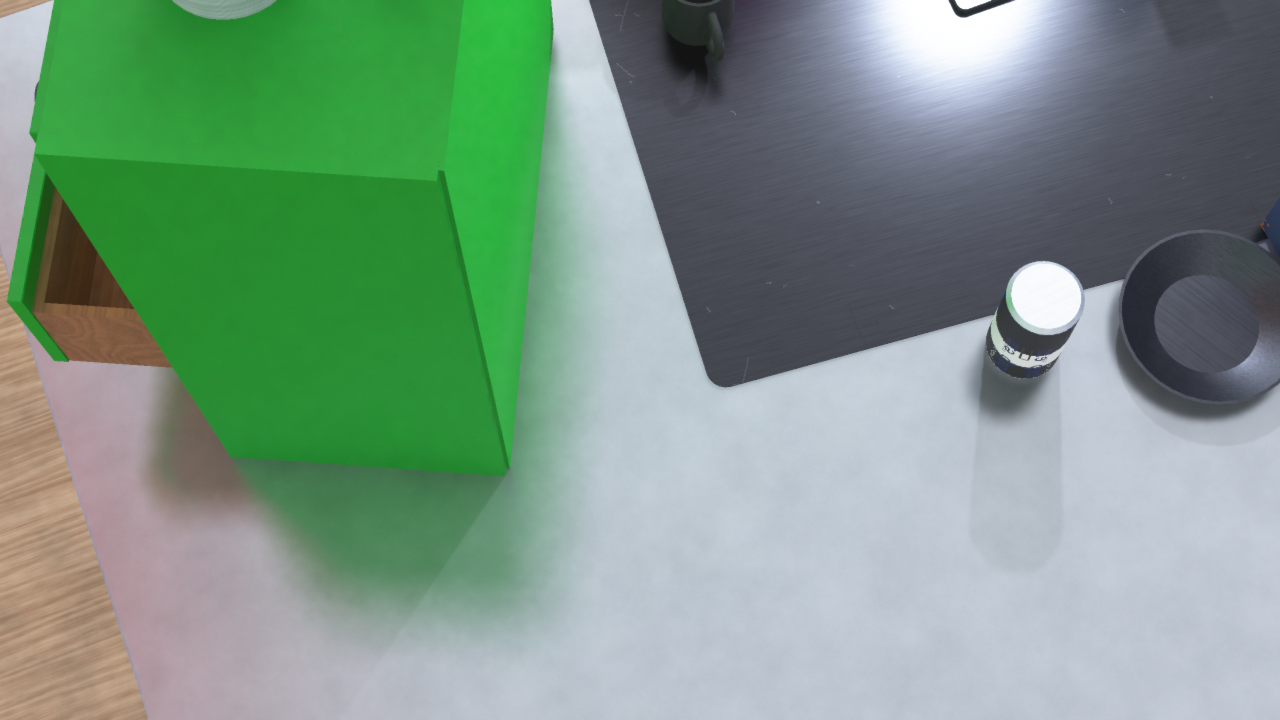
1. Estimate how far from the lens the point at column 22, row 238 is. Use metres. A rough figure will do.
Approx. 1.6 m.
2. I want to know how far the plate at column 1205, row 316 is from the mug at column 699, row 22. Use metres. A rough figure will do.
Approx. 0.5 m.
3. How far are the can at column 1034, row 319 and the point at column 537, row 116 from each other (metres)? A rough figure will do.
Approx. 0.5 m.
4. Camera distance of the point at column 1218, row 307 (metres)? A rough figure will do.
Approx. 1.9 m.
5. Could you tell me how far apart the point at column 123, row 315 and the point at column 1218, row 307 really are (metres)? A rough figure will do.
Approx. 1.0 m.
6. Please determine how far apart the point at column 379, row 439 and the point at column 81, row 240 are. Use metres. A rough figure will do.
Approx. 0.3 m.
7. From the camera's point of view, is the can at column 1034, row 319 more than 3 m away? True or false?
False.
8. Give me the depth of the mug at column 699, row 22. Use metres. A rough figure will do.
Approx. 1.9 m.
